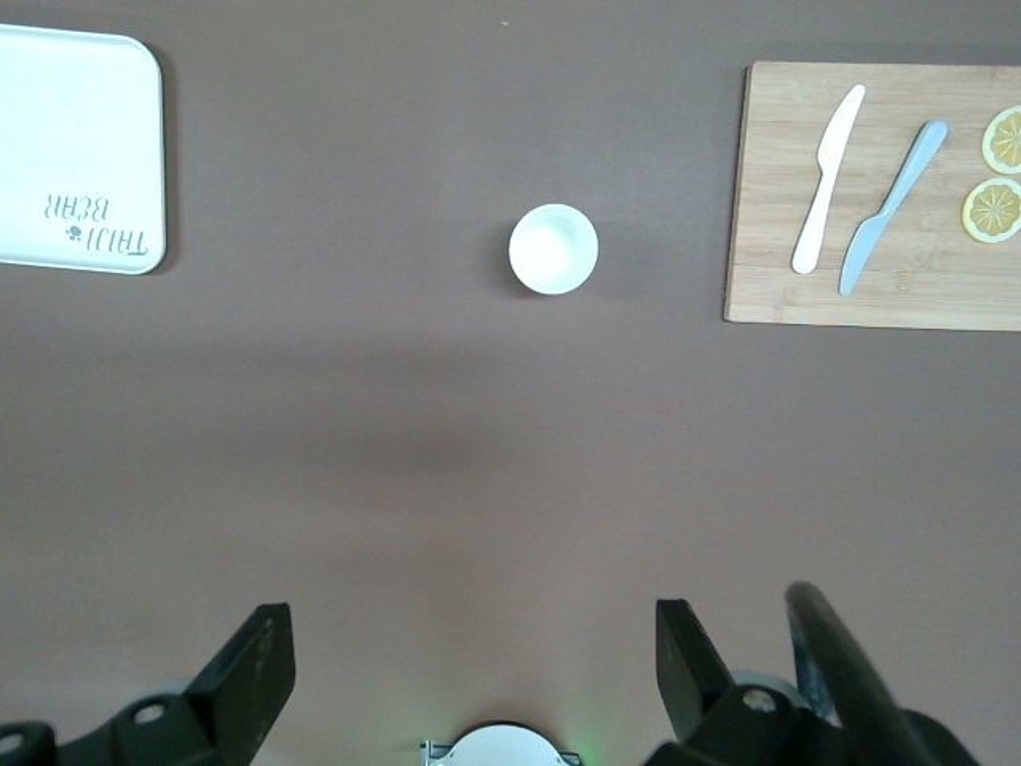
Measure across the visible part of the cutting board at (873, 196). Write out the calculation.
Actual size ≈ 23.9 cm
Opposite edges: (872, 325), (876, 64)
Size in pixels = sqrt((876 - 872)^2 + (325 - 64)^2) = 261 px
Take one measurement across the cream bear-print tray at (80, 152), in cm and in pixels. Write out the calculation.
Actual size ≈ 22.2 cm
Opposite edges: (83, 32), (83, 270)
Size in pixels = 270 - 32 = 238 px
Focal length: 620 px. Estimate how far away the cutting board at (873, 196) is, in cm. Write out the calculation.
Distance from the camera = focal length * actual size / size in pixels = 620 * 23.9 / 261 = 56.8 cm
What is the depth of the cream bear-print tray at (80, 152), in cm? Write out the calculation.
Distance from the camera = focal length * actual size / size in pixels = 620 * 22.2 / 238 = 57.8 cm
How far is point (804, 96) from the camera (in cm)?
56.1
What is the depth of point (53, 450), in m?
0.67
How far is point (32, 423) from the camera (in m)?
0.66
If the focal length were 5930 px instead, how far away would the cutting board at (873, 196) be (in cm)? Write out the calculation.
Distance from the camera = focal length * actual size / size in pixels = 5930 * 23.9 / 261 = 543.0 cm
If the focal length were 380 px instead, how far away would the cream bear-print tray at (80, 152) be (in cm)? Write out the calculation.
Distance from the camera = focal length * actual size / size in pixels = 380 * 22.2 / 238 = 35.4 cm
